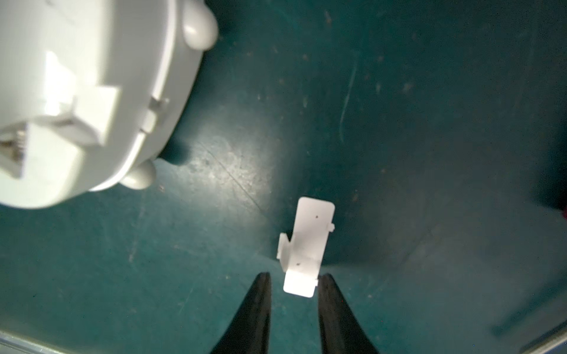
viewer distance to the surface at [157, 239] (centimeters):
11.5
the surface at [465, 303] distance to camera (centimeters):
10.9
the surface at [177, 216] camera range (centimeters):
10.8
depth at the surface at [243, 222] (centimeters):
10.5
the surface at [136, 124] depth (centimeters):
6.4
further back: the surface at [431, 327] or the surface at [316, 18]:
surface at [431, 327]
